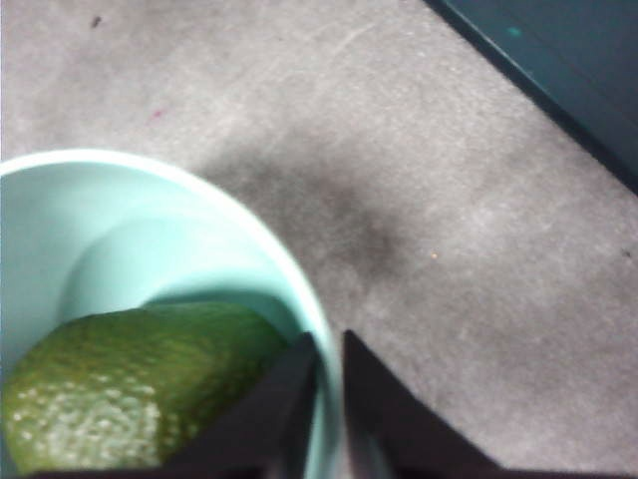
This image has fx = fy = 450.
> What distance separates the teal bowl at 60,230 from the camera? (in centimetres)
14.2 cm.
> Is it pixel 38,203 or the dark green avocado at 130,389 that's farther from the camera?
Pixel 38,203.
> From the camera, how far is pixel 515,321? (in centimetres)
14.2 cm.
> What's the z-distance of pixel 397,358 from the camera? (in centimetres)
14.8 cm.
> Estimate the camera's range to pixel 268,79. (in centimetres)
15.6 cm.
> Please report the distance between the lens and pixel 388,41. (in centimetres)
14.9 cm.
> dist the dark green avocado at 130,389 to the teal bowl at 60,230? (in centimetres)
6.4 cm.
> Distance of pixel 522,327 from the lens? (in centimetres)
14.1 cm.
